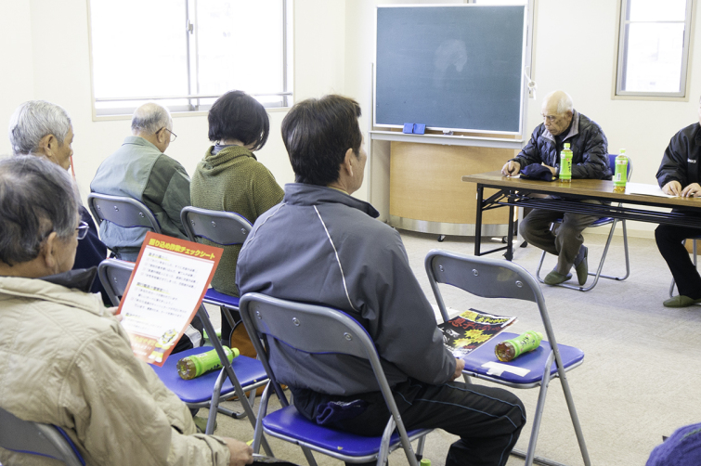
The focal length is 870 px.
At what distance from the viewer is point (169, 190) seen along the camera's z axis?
3.56m

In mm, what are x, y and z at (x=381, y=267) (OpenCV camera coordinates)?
(72, 81, 2008)

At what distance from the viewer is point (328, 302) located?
6.71 ft

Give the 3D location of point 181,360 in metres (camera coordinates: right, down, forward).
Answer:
(-0.50, 0.38, 2.60)

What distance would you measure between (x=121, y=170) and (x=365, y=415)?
1.93 m

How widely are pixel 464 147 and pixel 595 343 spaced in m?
2.91

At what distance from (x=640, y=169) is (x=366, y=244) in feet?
18.0

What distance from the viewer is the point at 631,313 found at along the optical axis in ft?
15.7

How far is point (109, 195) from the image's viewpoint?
11.7 feet

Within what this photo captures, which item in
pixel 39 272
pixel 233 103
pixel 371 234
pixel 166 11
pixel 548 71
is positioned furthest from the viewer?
pixel 548 71

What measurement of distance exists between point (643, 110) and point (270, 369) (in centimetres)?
544

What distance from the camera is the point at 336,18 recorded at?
23.8 ft

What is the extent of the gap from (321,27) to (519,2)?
65.0 inches

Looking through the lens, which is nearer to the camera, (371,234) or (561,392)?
(371,234)

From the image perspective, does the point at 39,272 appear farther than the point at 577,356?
No

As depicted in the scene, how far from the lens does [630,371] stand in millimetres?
3810

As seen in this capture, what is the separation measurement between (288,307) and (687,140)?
3.80m

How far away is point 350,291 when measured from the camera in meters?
2.02

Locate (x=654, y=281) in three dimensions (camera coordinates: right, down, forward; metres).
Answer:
(1.98, 0.31, 5.52)

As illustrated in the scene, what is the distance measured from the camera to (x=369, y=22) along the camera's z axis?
716 centimetres

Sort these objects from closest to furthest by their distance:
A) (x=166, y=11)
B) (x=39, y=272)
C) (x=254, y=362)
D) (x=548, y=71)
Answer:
(x=39, y=272), (x=254, y=362), (x=166, y=11), (x=548, y=71)

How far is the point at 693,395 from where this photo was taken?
138 inches
